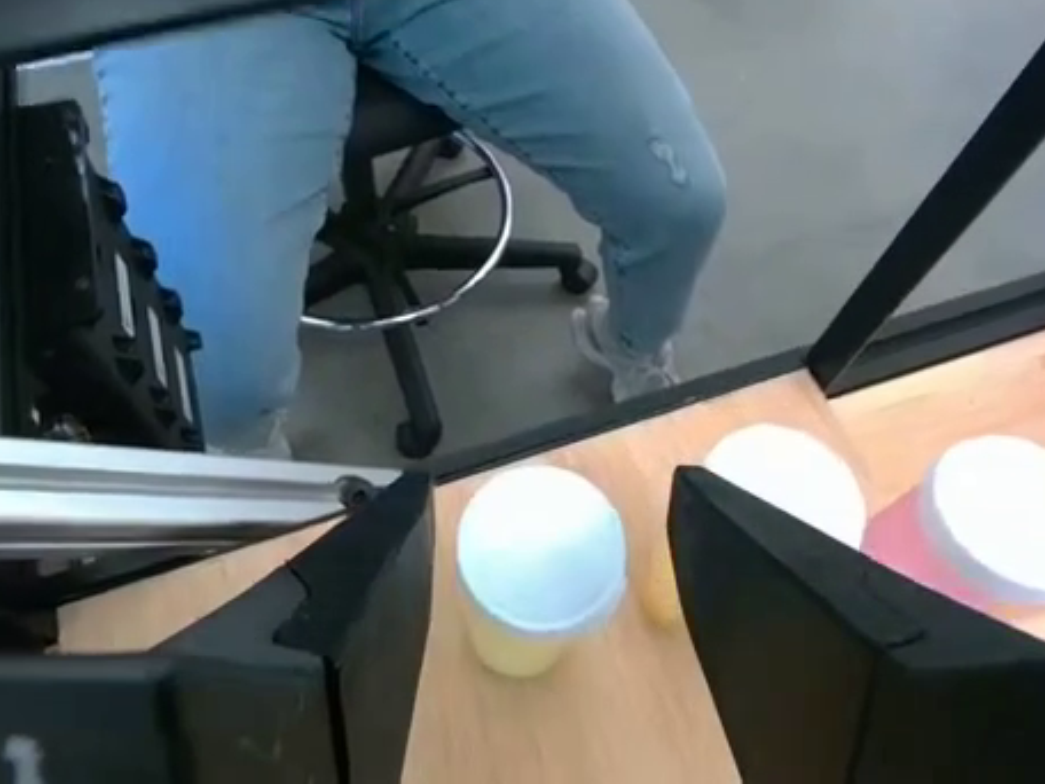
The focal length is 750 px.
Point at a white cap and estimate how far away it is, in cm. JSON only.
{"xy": [544, 544], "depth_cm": 11.2}
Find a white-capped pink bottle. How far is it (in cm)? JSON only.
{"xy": [995, 535], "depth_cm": 11.5}
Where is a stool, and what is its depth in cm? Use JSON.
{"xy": [379, 246], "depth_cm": 109.3}
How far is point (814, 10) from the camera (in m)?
1.581
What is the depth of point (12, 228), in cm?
26.4
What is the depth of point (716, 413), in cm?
19.3
